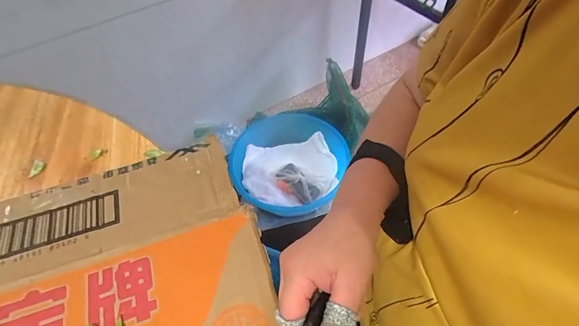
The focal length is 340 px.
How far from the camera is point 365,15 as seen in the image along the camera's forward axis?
4.154ft

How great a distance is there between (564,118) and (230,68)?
45.71 inches

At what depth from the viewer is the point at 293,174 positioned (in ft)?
3.87

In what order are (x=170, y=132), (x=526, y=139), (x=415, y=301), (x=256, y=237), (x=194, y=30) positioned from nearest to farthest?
(x=526, y=139), (x=415, y=301), (x=256, y=237), (x=194, y=30), (x=170, y=132)

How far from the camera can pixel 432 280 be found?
28.1 cm

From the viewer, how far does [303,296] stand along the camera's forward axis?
0.26 m

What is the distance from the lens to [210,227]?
349mm

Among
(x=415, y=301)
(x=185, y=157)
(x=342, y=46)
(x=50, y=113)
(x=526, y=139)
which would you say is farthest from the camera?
(x=342, y=46)

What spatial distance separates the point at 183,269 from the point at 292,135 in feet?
3.35

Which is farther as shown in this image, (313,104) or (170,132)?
(313,104)

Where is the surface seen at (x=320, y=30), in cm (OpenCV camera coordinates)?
(13.0, -55.5, 141.4)

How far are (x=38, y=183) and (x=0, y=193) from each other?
0.04 m

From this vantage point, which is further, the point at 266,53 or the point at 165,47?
the point at 266,53

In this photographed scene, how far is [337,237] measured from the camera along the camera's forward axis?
0.906 ft

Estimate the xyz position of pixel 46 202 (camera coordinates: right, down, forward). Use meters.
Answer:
(-0.271, 0.045, 0.377)

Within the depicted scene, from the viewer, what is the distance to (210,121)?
136.8 centimetres

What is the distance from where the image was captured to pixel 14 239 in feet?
1.16

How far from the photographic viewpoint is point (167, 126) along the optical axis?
124.4cm

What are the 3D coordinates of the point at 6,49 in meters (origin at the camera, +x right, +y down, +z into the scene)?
(-0.682, -0.274, 0.816)

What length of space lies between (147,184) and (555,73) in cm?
37.9

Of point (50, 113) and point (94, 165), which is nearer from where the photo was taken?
point (94, 165)

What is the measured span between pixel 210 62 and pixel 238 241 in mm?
927

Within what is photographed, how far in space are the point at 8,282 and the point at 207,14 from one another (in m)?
0.86
